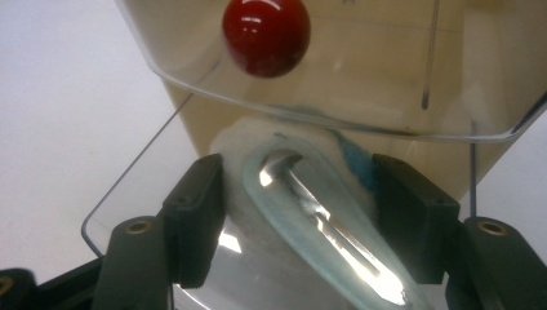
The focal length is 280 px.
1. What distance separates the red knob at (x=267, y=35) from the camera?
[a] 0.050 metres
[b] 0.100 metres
a
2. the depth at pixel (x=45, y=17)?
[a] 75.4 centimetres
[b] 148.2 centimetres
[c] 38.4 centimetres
c
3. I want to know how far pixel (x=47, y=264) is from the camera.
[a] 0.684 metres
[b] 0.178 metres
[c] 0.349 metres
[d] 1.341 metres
b
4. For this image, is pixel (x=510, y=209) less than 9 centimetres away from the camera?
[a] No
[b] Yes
a
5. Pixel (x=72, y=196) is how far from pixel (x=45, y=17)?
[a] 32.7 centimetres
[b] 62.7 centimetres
a
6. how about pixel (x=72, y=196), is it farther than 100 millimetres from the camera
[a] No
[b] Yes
b
